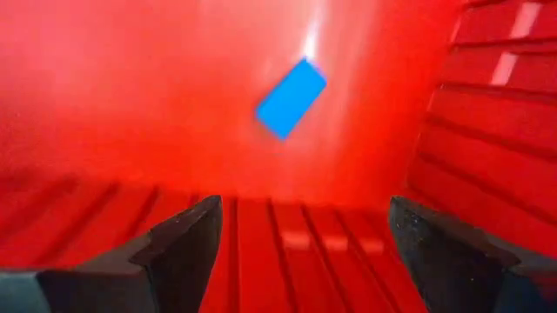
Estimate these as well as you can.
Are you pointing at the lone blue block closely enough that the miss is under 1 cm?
No
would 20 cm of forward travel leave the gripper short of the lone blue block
No
